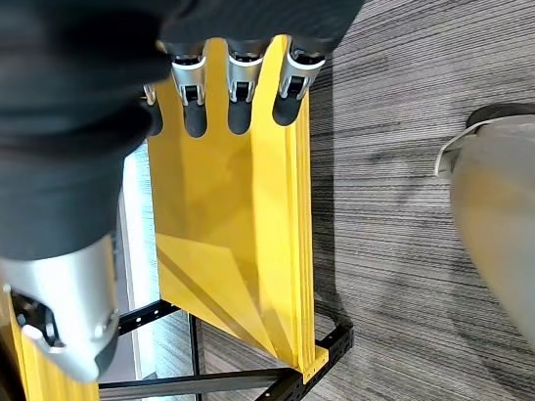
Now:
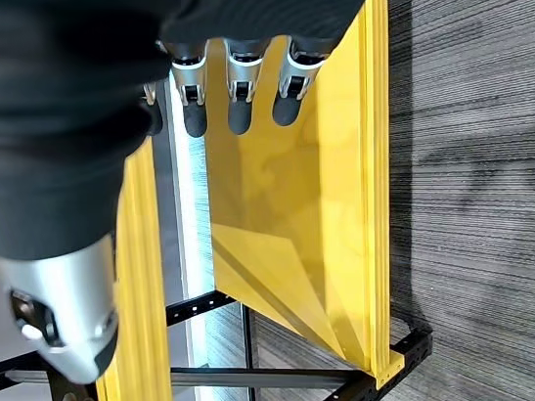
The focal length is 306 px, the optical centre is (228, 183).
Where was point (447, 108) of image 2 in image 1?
[360, 130]
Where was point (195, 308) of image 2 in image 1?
[139, 319]
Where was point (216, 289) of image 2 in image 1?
[161, 298]
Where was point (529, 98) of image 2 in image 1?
[424, 125]
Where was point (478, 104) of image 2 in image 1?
[384, 128]
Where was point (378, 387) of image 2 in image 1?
[304, 382]
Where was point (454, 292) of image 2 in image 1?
[369, 291]
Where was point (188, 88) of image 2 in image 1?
on the gripper
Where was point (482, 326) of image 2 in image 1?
[392, 319]
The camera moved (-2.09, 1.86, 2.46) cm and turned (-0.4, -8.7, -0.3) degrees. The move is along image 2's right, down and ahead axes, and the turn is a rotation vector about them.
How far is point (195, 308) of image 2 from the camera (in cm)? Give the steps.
Match in image 1: (139, 319)
Lens distortion: small
Corrected for the turn = (139, 319) rotated by (0.4, 8.7, 0.3) degrees = (187, 312)
Parallax in x = 187 - 195 = -8 px, too small to triangulate
Depth ~ 67.5 cm
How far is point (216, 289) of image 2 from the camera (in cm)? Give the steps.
Match in image 1: (161, 298)
Lens distortion: small
Corrected for the turn = (161, 298) rotated by (0.4, 8.7, 0.3) degrees = (208, 293)
Parallax in x = 208 - 216 = -8 px, too small to triangulate
Depth ~ 75.3 cm
